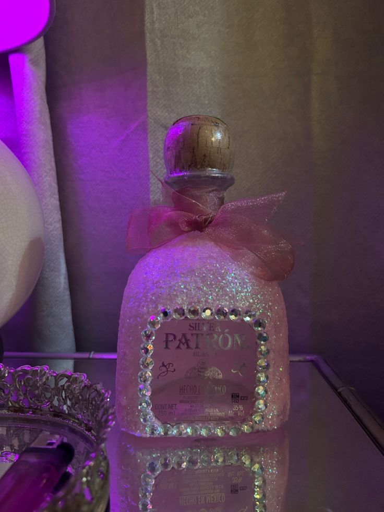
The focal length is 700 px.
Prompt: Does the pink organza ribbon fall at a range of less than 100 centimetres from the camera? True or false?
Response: True

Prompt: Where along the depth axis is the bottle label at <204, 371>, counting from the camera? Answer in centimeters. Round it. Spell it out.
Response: Forty-seven centimetres

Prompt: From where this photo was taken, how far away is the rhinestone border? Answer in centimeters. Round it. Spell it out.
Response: Forty-six centimetres

